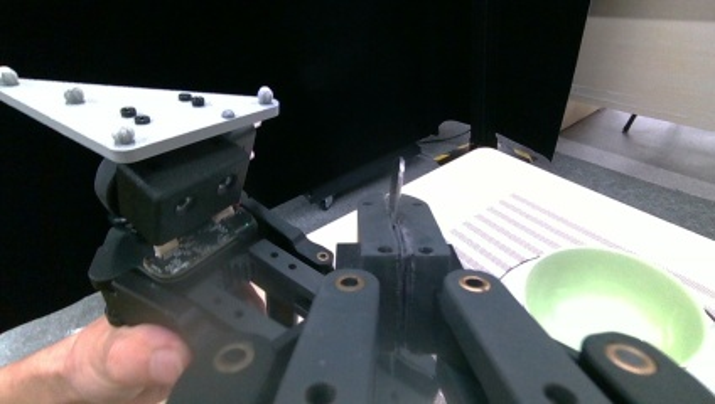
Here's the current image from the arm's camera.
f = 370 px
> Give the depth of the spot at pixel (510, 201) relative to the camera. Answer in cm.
51.6 cm
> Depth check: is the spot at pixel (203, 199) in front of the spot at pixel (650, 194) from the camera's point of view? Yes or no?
yes
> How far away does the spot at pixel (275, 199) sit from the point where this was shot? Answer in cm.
140.6 cm
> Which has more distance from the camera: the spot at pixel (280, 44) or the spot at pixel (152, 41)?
the spot at pixel (280, 44)
